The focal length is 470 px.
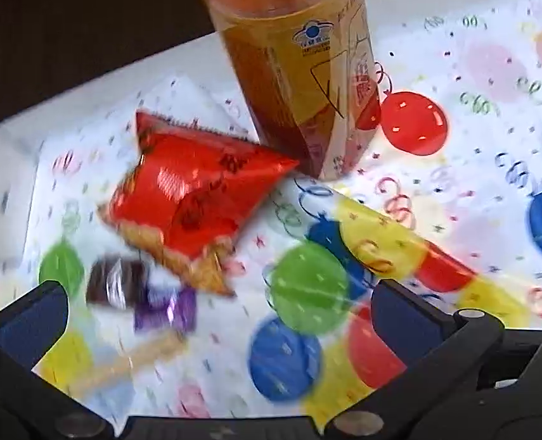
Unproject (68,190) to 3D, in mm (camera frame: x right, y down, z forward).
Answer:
(-144, -20, 316)

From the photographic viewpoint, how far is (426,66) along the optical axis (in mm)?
289

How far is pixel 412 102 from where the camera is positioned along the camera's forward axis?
28.3cm

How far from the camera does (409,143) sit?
27.5 cm

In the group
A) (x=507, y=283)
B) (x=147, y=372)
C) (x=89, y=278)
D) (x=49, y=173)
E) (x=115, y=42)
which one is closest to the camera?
(x=507, y=283)

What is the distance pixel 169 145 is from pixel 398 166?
0.132 metres

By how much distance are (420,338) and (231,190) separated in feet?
0.488

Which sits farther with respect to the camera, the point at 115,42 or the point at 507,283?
the point at 115,42

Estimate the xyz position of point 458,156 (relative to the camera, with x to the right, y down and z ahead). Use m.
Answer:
(0.112, -0.036, 0.265)

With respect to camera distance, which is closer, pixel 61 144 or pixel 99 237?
pixel 99 237

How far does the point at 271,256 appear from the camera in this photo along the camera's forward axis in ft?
0.889

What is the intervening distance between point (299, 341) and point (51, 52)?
1.492 meters

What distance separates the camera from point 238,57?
187mm

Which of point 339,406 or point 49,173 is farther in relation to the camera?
point 49,173

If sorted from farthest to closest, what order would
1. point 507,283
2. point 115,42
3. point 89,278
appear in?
1. point 115,42
2. point 89,278
3. point 507,283

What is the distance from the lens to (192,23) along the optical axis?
4.191ft

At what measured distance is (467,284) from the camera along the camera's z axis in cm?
22.8

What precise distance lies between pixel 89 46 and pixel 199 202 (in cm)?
134.9

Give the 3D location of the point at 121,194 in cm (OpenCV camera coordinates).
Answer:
(-8.0, -1.3, 24.5)

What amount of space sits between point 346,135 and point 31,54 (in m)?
1.550

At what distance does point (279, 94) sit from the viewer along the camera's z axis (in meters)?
0.201

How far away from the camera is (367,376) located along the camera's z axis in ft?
0.783

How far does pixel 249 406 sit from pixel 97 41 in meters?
1.396
